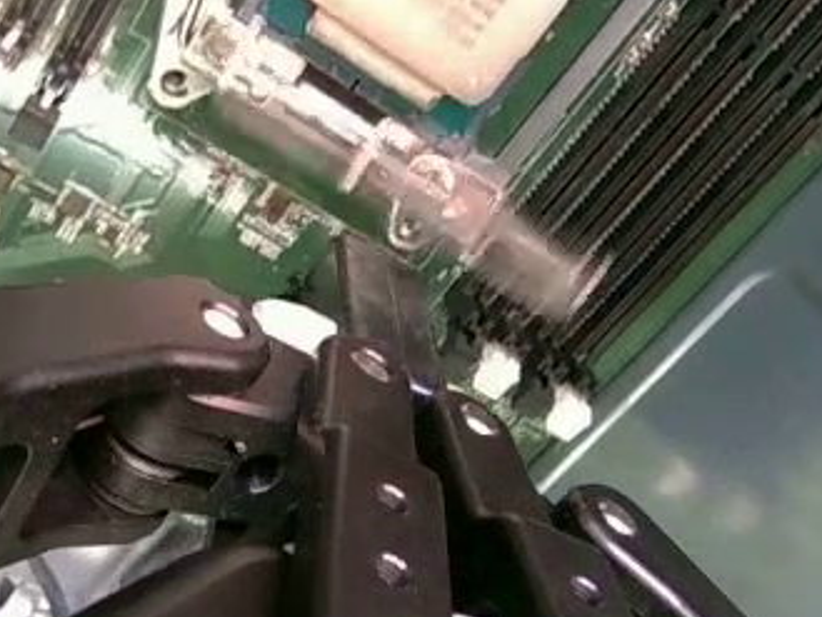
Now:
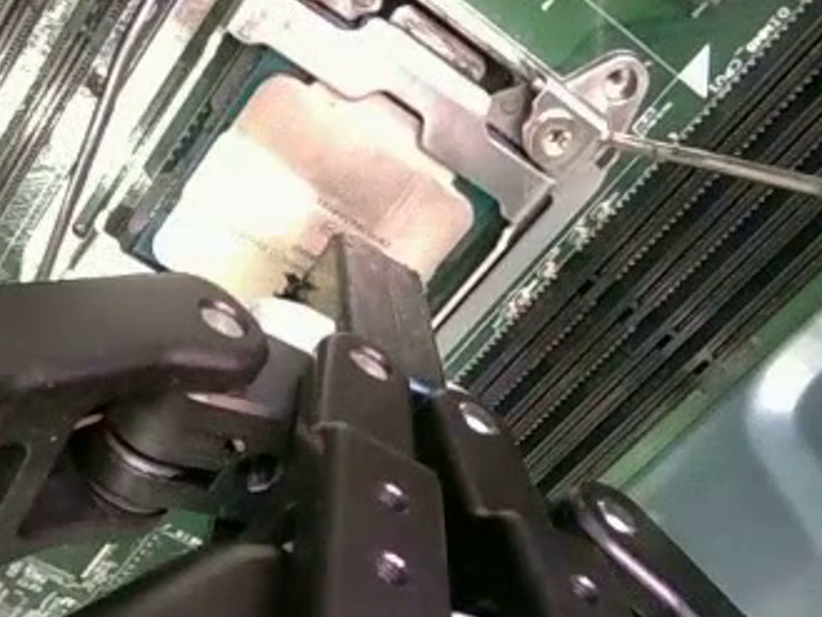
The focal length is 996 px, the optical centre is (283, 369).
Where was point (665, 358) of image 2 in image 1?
[786, 99]
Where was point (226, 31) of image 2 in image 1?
out of view
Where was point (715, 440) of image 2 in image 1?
out of view
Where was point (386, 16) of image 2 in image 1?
out of view
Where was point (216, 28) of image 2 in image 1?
out of view
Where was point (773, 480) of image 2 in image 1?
out of view
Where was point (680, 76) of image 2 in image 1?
out of view
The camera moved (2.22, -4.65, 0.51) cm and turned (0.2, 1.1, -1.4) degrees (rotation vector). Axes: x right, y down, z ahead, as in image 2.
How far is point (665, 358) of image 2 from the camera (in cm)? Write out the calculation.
Same point in image 1: (786, 99)
Lens distortion: small
Corrected for the turn = (786, 99) rotated by (-0.2, -1.1, 1.4) degrees = (768, 117)
Shift in y = 117 - 358 = -241 px
Pixels from centre = 117 - 369 = -252 px
Depth = (focal length * move down - pixels from centre * move ahead) / shift = (996 * (-4.65) - (-252) * 0.51) / (-241) = (-4631.4 - (-128.52)) / (-241) = -4502.88 / (-241) = 18.7 cm
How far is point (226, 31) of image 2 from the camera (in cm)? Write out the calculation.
Same point in image 1: out of view, so can't triangulate
Depth ≈ 15.1 cm
